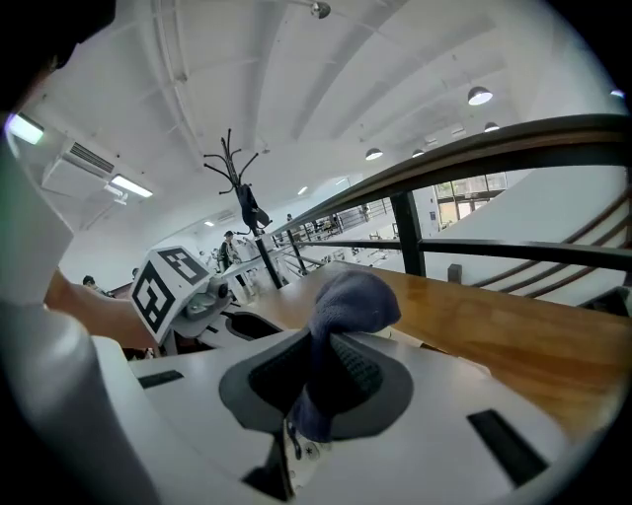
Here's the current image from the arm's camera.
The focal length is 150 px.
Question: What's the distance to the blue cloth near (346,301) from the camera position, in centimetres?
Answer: 10.8 cm.

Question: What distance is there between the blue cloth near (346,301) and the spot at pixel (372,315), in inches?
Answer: 0.9 in.

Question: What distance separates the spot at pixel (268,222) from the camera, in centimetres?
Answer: 107.5 cm.

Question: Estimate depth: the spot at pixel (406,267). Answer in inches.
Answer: 18.4 in.

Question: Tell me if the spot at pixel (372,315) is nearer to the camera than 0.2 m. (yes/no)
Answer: Yes.

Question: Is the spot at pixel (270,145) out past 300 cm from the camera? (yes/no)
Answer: Yes.

